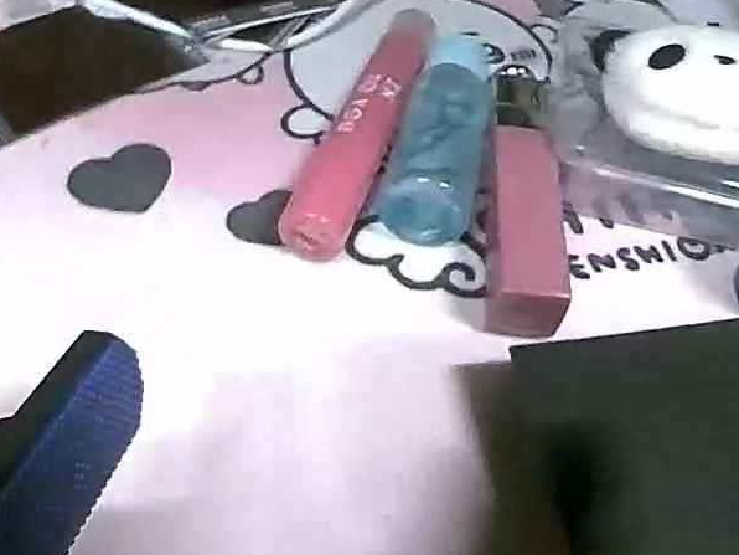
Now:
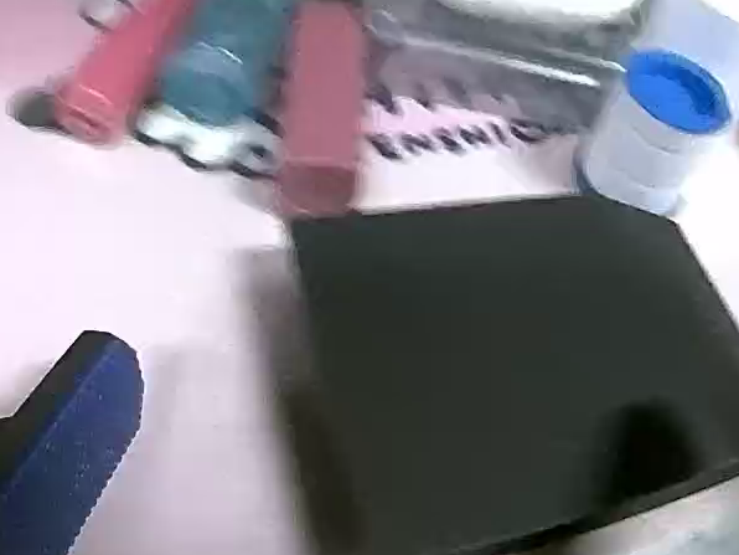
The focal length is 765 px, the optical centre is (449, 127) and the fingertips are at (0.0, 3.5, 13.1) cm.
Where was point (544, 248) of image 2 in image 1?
[725, 369]
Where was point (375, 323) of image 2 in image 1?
[595, 439]
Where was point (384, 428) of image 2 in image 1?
[610, 530]
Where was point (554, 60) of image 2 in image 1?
[723, 189]
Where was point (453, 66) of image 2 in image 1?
[629, 188]
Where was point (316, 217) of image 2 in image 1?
[533, 342]
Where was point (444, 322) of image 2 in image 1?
[650, 436]
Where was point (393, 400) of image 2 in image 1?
[614, 505]
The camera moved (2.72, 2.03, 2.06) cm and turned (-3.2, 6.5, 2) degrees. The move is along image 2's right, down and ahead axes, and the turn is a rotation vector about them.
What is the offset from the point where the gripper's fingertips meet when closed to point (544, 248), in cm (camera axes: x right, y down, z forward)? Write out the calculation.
Same point in image 1: (725, 369)
Lens distortion: too large to triangulate
Depth ≈ 15.2 cm
Right of the camera = (x − centre x) × depth ÷ focal length = (544 − 449) × 15.2 ÷ 765 = 1.9 cm
Down from the camera = (y − centre y) × depth ÷ focal length = (248 − 127) × 15.2 ÷ 765 = 2.4 cm
Offset = (right, down, depth) − fingertips = (1.9, 2.4, 15.2) − (0.0, 3.5, 13.1) = (1.9, -1.1, 2.1) cm
Between the fingers? no
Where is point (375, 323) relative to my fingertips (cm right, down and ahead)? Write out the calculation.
Same point in image 1: (595, 439)
Lens distortion: too large to triangulate
Depth ≈ 12.8 cm
Right of the camera = (x − centre x) × depth ÷ focal length = (375 − 449) × 12.8 ÷ 765 = -1.2 cm
Down from the camera = (y − centre y) × depth ÷ focal length = (323 − 127) × 12.8 ÷ 765 = 3.3 cm
Offset = (right, down, depth) − fingertips = (-1.2, 3.3, 12.8) − (0.0, 3.5, 13.1) = (-1.2, -0.2, -0.3) cm
Between the fingers? yes
